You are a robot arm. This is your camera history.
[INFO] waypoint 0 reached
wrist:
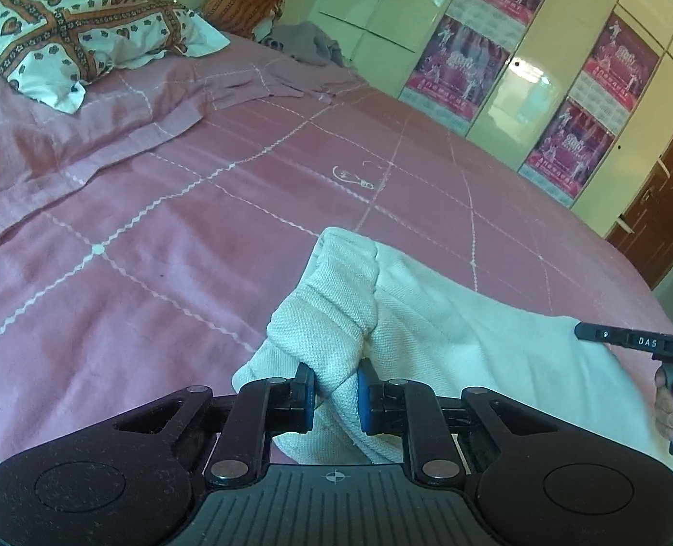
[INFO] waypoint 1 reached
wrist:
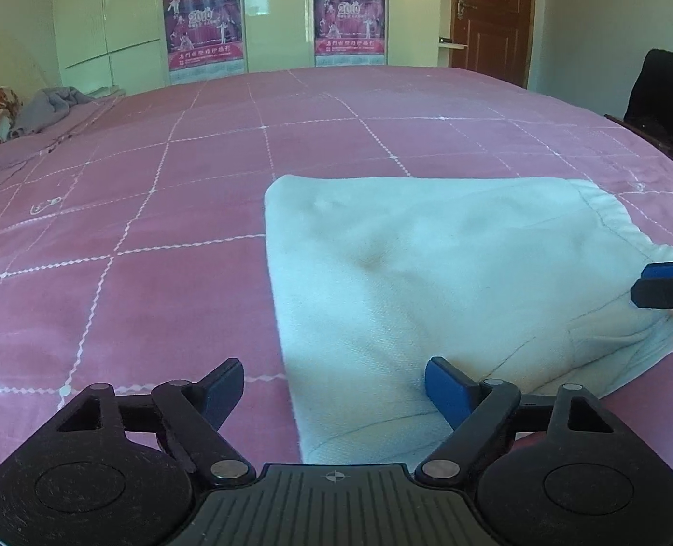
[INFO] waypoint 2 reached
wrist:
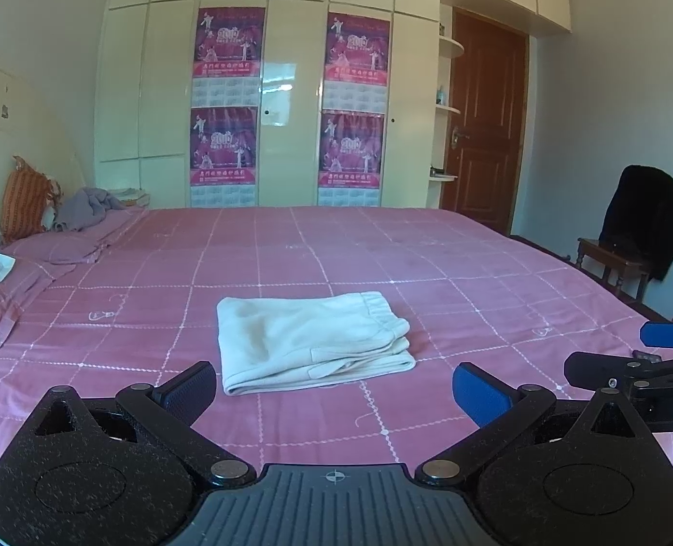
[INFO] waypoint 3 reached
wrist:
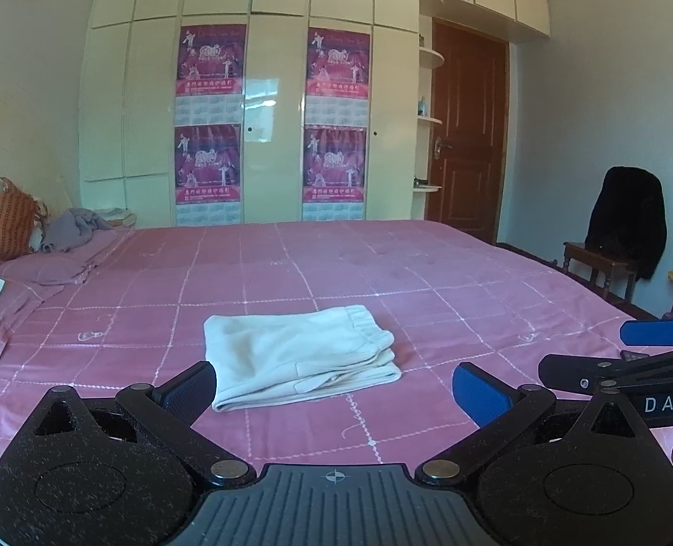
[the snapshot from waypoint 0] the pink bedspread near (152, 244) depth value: 9.1 inches.
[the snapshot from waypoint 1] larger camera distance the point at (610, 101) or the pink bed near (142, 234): The point at (610, 101).
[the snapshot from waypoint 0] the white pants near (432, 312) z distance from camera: 10.0 inches.
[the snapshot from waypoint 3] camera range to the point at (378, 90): 80.7 inches.
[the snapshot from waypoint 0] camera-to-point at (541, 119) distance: 61.6 inches.
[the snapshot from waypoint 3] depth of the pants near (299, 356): 22.8 inches.
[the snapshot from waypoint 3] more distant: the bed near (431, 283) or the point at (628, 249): The point at (628, 249).
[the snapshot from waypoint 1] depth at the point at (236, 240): 11.1 inches.
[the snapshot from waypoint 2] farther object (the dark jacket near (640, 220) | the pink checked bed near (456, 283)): The dark jacket.
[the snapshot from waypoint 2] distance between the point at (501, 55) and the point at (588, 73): 31.8 inches.
